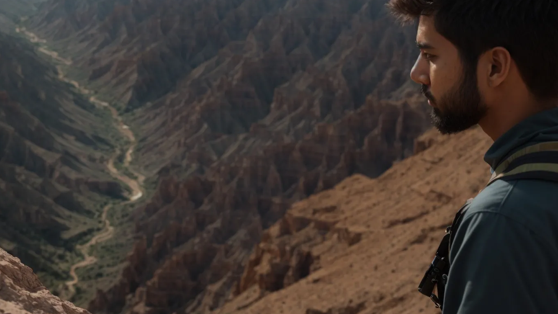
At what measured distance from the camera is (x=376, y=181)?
31889 millimetres

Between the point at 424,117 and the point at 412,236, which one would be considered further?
the point at 424,117

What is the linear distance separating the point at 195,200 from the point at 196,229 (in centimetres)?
706

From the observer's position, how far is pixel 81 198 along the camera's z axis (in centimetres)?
5679

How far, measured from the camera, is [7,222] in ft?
153

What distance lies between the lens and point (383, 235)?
24.2 meters

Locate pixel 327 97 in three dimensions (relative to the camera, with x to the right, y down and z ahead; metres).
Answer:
(4.67, -5.76, 73.20)

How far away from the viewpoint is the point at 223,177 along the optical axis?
5077 centimetres

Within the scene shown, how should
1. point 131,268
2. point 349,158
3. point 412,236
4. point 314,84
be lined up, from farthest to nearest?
point 314,84 > point 349,158 > point 131,268 > point 412,236

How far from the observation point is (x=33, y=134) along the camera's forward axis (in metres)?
63.8

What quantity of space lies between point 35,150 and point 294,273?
135 feet

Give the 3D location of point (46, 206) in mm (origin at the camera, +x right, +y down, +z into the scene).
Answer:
(-16038, 3432, 52070)

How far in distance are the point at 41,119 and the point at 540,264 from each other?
73641 millimetres

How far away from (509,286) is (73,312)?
7.83ft

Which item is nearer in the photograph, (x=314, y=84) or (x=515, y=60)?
(x=515, y=60)

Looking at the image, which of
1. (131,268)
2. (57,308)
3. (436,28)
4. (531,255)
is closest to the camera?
(531,255)

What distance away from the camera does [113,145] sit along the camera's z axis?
243 ft

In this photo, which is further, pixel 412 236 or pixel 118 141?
pixel 118 141

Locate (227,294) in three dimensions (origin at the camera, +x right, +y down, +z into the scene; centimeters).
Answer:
(-221, 587, 3247)

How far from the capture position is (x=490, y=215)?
254 centimetres

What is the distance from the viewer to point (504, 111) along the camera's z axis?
296cm

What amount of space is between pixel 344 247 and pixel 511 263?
77.4 feet

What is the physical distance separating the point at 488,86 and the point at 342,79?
238 ft
